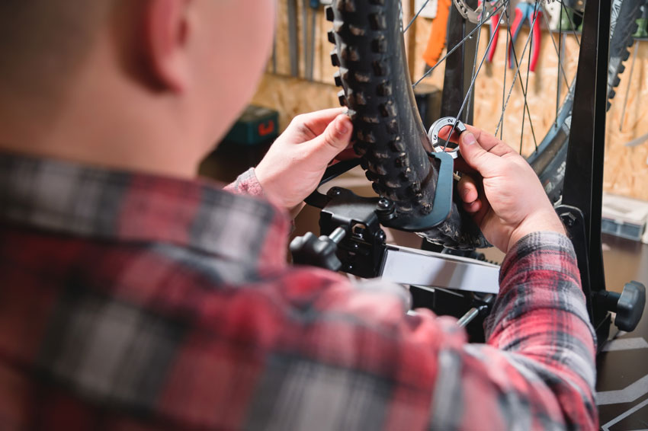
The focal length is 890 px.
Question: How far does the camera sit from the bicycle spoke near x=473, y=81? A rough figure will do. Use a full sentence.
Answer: By my estimate, the bicycle spoke near x=473, y=81 is 1.14 m from the camera.

